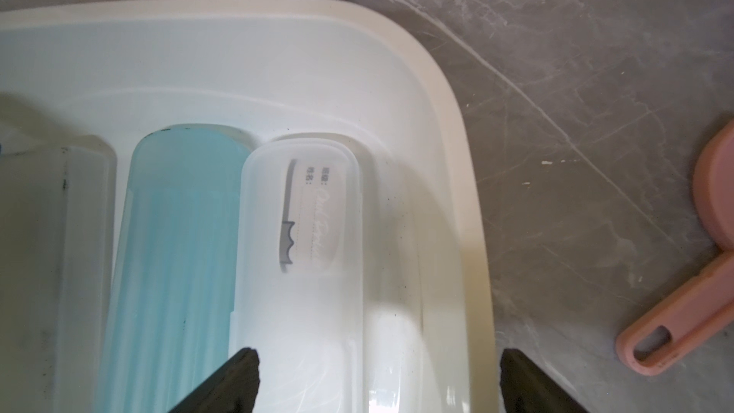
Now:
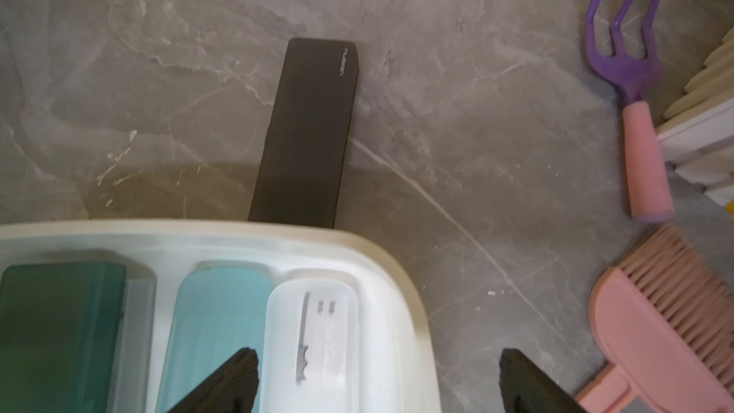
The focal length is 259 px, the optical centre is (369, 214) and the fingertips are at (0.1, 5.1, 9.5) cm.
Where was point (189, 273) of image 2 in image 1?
[146, 135]
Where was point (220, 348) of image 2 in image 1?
[185, 229]
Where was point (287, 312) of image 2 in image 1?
[267, 180]
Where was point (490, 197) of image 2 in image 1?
[548, 35]
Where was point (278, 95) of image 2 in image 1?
out of view
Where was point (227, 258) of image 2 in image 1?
[194, 121]
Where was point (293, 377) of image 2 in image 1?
[275, 261]
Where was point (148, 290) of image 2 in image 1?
[103, 167]
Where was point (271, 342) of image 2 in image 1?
[248, 216]
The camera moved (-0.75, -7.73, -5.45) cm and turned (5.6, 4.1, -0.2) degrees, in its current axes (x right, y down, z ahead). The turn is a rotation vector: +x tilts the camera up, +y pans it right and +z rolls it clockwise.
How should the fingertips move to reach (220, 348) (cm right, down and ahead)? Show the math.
In image 1: (185, 229)
Lens distortion: small, but non-square pixels can throw off triangulation
Estimated depth: about 20.4 cm
Right of the camera: about -11.8 cm
Down from the camera: about 9.9 cm
Offset = (right, down, depth) - fingertips = (-11.8, 9.9, 20.4) - (0.1, 5.1, 9.5) = (-11.9, 4.8, 10.9) cm
Between the fingers? no
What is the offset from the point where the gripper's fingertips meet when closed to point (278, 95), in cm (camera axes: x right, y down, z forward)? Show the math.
In image 1: out of view, so can't triangulate
Estimated depth: about 24.3 cm
Right of the camera: about -8.6 cm
Down from the camera: about -10.4 cm
Offset = (right, down, depth) - fingertips = (-8.6, -10.4, 24.3) - (0.1, 5.1, 9.5) = (-8.7, -15.5, 14.8) cm
Between the fingers? no
